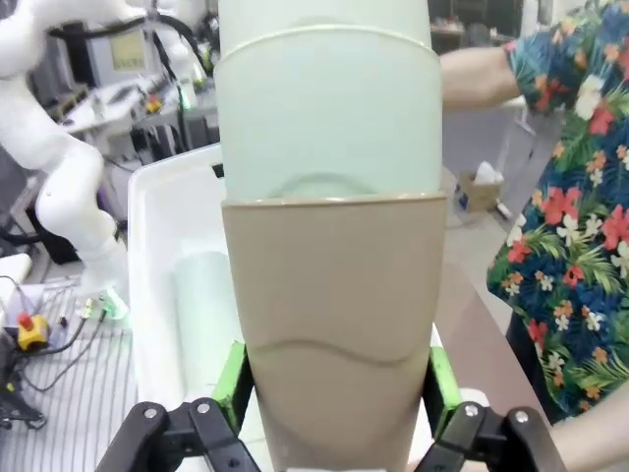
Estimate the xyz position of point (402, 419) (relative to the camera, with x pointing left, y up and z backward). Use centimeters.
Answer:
(-3.2, -6.1, -11.6)

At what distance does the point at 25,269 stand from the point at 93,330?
1.091 feet

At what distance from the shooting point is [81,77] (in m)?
4.160

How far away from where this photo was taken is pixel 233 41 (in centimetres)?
8.4

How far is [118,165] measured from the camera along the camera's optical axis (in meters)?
2.080

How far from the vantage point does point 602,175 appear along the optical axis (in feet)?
1.280

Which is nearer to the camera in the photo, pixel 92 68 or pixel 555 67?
pixel 555 67

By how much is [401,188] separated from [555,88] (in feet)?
1.766

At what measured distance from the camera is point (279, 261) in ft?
0.303

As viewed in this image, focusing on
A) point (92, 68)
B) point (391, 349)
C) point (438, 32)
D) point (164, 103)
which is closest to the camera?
point (391, 349)

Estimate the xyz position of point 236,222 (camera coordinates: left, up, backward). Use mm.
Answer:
(21, 8, -96)

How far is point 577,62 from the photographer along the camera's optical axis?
14.51 inches

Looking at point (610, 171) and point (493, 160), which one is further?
point (493, 160)

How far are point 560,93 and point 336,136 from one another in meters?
0.559

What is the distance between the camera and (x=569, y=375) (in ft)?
1.545

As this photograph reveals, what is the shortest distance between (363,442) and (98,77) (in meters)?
5.938

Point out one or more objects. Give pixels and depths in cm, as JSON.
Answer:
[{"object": "taupe-brown outer cup", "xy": [334, 324], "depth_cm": 9.6}]

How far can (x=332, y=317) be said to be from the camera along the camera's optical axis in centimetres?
9.5
